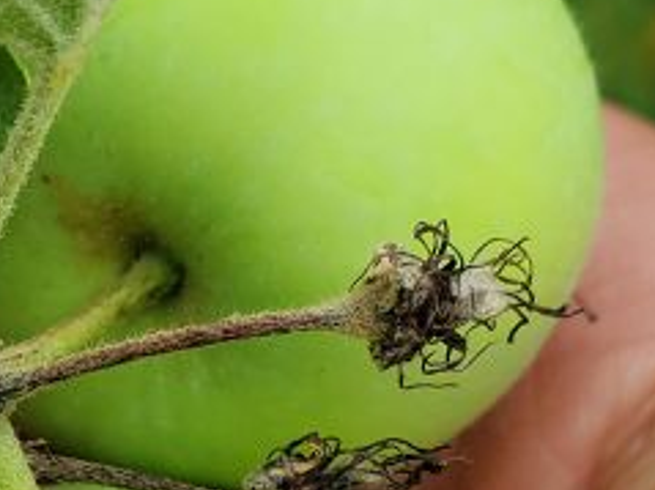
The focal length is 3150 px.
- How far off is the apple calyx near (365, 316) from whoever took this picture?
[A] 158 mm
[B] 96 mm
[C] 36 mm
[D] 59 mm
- A
